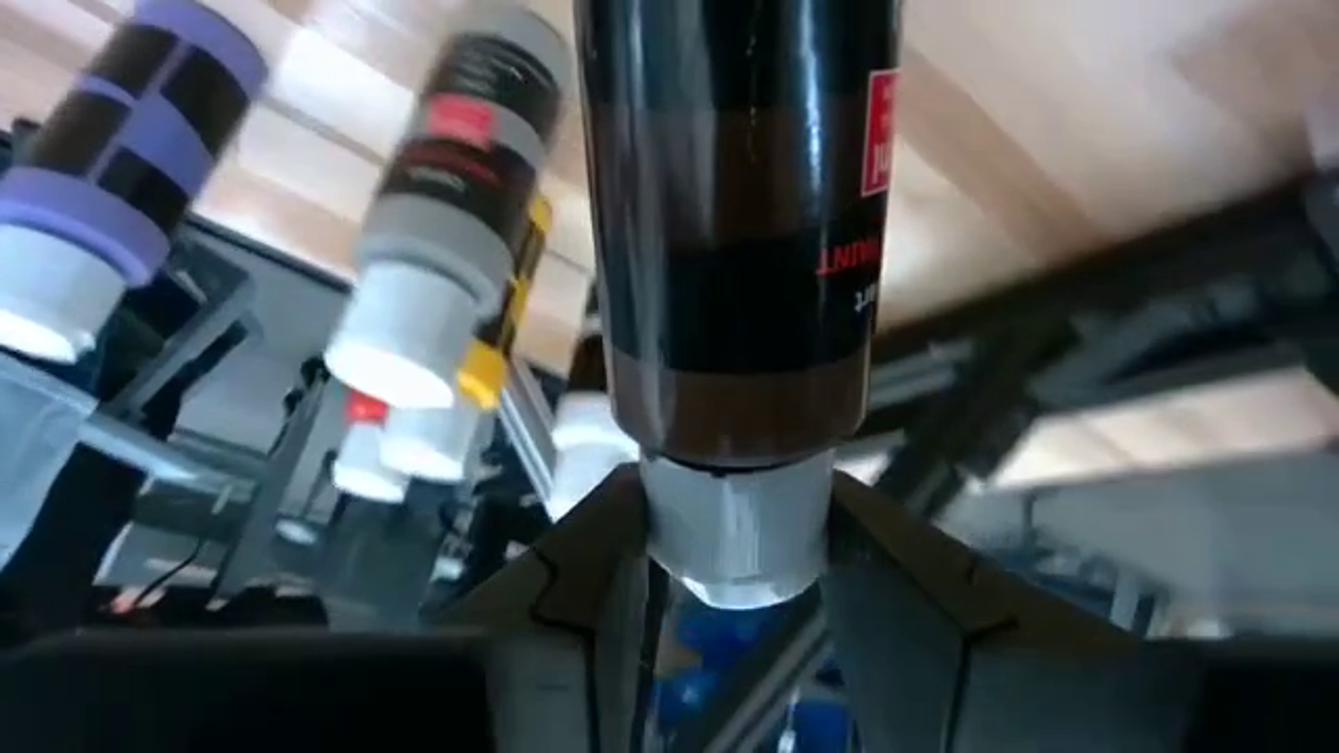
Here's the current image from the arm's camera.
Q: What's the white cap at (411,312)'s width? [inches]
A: around 1.0 inches
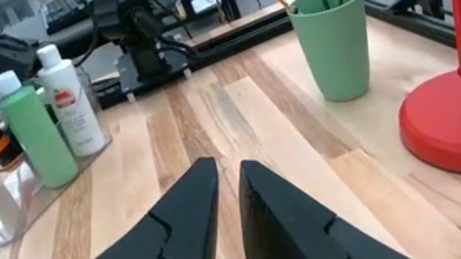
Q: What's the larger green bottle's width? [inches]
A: around 1.8 inches
